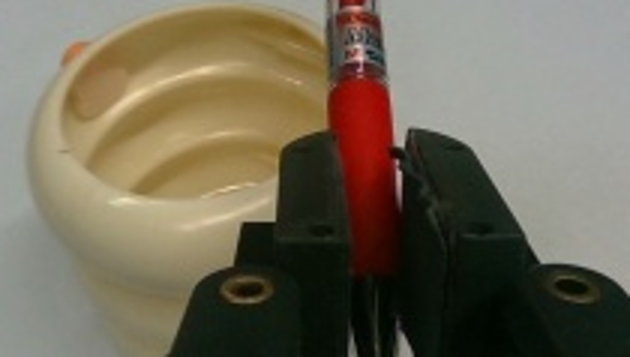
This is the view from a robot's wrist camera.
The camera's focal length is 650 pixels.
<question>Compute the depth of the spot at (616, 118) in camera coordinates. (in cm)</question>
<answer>31</answer>
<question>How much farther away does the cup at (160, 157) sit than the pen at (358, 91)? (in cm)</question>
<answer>13</answer>
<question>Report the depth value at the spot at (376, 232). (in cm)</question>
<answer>10</answer>
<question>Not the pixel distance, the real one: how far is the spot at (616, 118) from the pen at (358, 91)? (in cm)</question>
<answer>24</answer>
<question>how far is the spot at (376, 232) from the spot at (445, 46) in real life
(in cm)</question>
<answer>26</answer>
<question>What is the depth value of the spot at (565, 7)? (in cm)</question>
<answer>36</answer>
